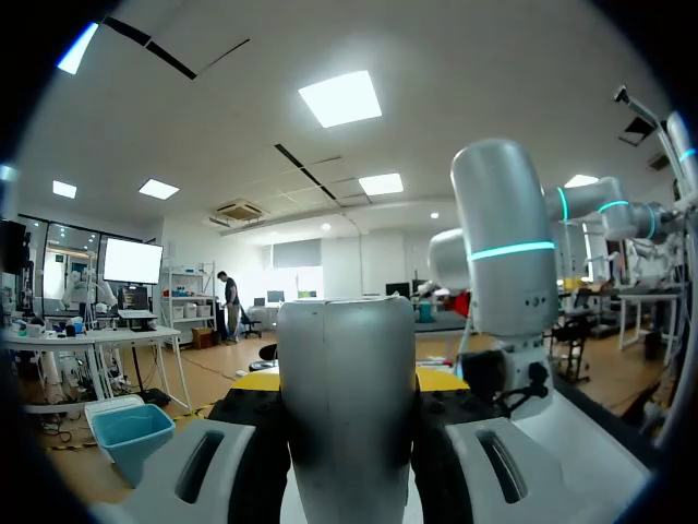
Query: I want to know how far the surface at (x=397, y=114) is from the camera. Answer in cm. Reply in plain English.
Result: That's 183 centimetres.
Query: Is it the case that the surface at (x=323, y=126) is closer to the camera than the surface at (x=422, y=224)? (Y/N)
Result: Y
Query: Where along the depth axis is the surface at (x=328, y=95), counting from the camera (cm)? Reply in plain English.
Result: About 149 centimetres.
